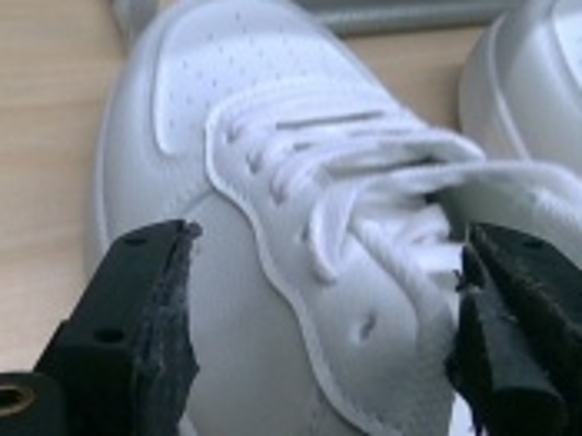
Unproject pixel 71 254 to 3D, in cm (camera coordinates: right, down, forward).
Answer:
(-7.1, 1.2, 23.2)

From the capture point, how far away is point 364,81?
0.709 feet

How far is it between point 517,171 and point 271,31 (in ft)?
0.356

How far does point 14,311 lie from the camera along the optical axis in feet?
0.706

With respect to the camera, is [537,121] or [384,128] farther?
[537,121]

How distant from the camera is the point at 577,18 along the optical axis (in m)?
0.272

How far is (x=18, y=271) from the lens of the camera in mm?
225

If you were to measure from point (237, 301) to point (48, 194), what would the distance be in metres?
0.122

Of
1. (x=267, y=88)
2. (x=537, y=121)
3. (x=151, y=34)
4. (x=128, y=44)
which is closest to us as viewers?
(x=267, y=88)

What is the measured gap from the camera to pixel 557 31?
268 millimetres

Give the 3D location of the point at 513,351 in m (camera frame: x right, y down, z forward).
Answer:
(0.025, 0.015, 0.082)

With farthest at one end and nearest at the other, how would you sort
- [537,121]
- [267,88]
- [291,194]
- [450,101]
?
[450,101], [537,121], [267,88], [291,194]

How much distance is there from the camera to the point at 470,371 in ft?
0.284

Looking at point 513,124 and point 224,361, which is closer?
point 224,361

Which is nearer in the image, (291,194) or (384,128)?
(291,194)

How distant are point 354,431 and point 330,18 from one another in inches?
10.30

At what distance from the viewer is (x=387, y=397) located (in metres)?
0.096

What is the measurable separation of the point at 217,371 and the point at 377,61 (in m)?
0.215

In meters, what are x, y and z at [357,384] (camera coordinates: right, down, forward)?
(0.009, 0.023, 0.100)

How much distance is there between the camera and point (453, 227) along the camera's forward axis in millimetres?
168

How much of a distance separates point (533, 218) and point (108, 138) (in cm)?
12.6

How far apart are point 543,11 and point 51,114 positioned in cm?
18.9

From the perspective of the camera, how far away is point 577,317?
7.8 cm
